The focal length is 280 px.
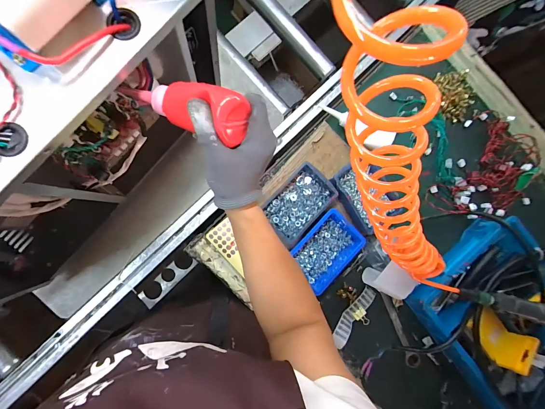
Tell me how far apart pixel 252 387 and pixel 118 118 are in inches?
13.45

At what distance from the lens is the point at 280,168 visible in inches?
23.19

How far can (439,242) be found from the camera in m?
0.637

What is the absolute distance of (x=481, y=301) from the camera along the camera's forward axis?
564mm

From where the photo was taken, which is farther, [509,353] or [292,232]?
[509,353]

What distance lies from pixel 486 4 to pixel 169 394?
110.5 centimetres

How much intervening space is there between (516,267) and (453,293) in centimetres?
12.4

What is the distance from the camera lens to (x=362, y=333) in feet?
1.936

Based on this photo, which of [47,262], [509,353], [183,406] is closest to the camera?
[183,406]

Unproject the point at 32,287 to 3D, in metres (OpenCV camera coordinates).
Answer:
(-0.398, 0.137, 0.469)

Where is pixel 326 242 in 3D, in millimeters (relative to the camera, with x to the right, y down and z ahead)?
(112, 79, 590)

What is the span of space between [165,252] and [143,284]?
10.5 cm

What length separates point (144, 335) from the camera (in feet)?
1.290

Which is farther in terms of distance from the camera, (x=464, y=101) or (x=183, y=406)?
(x=464, y=101)

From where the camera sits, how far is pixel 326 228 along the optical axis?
1.915 feet

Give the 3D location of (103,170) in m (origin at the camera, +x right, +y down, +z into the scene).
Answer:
(-0.267, -0.053, 0.448)

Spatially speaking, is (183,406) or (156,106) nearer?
(183,406)

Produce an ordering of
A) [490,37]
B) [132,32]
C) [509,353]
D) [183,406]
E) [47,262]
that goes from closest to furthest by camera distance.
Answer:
[183,406] < [132,32] < [47,262] < [509,353] < [490,37]

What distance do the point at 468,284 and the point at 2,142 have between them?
2.502ft

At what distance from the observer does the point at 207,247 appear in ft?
1.872

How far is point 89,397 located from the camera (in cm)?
21.2

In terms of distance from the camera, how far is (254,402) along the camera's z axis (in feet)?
0.708

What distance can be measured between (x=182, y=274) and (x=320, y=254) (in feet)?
0.996
